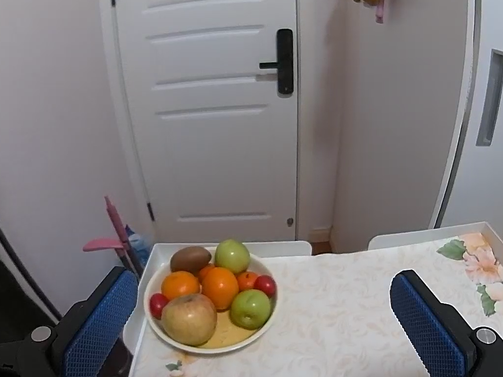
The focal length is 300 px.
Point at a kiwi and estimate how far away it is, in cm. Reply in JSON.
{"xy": [189, 259], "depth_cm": 42.6}
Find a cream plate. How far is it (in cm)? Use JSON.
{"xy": [224, 334], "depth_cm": 36.9}
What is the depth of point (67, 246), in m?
0.820
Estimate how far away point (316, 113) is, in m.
1.257
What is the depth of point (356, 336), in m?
0.362
